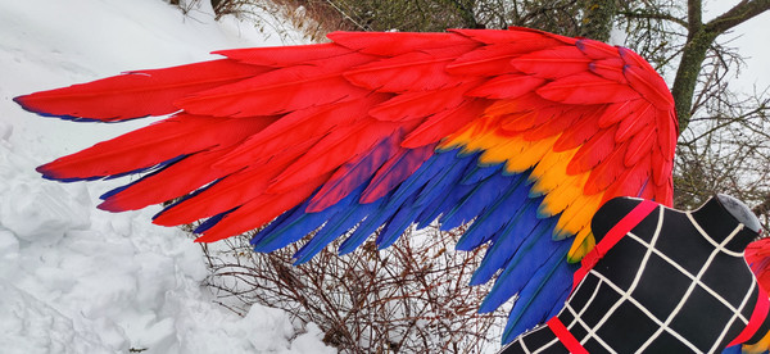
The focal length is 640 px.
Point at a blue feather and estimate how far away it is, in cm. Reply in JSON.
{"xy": [539, 294], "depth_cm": 97.8}
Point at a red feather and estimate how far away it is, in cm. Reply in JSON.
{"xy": [136, 92], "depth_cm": 77.7}
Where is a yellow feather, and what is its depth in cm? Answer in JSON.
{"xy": [529, 154], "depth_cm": 93.9}
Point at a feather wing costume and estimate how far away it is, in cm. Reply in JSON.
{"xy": [390, 146], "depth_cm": 89.6}
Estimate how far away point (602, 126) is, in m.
0.936
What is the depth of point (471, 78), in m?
0.916
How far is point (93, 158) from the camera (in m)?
0.768
